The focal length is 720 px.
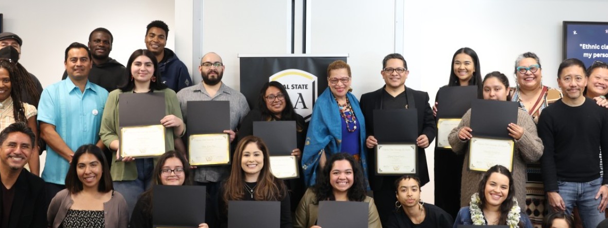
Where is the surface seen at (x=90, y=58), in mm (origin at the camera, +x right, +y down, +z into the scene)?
(-1323, -346, 4516)

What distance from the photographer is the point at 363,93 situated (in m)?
5.54

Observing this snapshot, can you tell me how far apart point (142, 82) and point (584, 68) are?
263 centimetres

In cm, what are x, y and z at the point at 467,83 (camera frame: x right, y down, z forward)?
(109, -20, 472)

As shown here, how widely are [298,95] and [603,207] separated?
7.22ft

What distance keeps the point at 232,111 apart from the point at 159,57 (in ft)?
2.68

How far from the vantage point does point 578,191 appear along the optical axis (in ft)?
13.4

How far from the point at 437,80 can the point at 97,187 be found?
387cm

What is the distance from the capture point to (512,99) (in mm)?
4513

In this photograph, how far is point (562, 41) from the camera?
6792 millimetres

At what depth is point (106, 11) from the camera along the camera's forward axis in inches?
270

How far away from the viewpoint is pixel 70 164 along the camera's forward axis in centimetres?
391

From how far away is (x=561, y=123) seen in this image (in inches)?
160

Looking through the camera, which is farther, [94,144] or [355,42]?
[355,42]

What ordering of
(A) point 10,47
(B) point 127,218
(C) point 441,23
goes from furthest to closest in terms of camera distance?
(C) point 441,23 → (A) point 10,47 → (B) point 127,218

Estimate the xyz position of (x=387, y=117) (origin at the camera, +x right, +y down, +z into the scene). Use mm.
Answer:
(513, 24, 4405)

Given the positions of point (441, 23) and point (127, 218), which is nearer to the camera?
point (127, 218)

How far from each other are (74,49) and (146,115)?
61cm

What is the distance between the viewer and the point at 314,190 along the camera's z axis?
4159 millimetres

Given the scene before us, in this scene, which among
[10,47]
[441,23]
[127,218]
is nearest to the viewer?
[127,218]

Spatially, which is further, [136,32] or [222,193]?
[136,32]

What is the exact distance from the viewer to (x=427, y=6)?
683 centimetres

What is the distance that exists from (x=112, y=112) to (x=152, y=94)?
27cm
